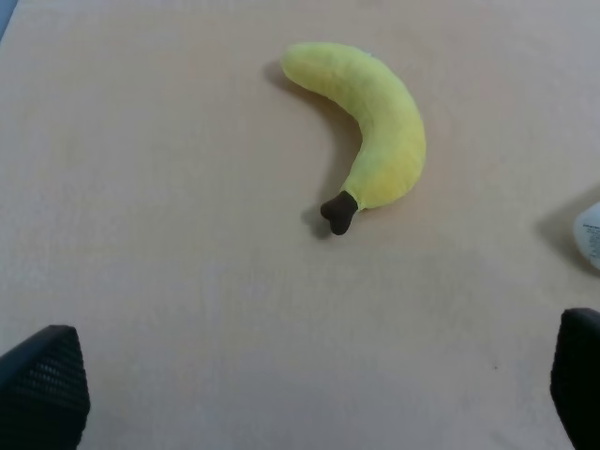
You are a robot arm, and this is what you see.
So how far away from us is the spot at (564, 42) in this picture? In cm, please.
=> 52.6 cm from the camera.
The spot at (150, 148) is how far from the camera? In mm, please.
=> I'd estimate 452 mm.
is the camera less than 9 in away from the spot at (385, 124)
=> no
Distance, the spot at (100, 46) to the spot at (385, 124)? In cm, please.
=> 27.1 cm or so.
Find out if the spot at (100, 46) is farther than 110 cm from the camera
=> no
